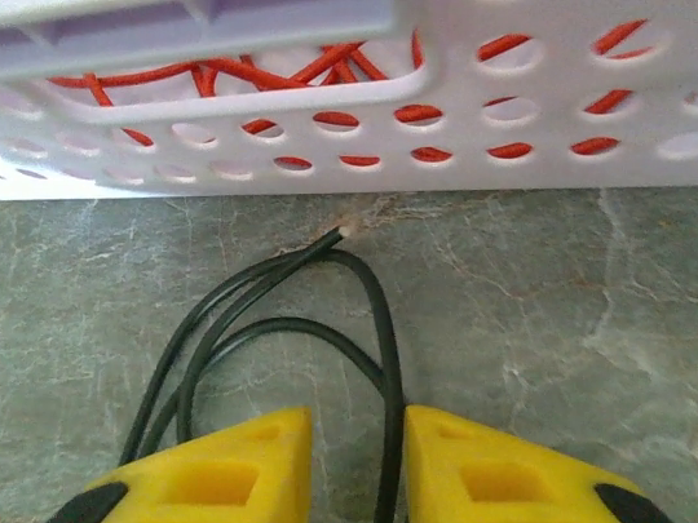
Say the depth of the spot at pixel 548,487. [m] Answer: roughly 0.064 meters
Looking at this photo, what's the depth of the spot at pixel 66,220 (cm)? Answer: roughly 15.5 centimeters
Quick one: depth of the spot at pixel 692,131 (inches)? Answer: roughly 3.1 inches
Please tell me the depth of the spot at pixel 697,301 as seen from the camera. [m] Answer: roughly 0.098 meters
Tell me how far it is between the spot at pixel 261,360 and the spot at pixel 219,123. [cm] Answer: roughly 5.8 centimeters
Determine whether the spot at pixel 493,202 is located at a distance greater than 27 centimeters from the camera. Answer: no
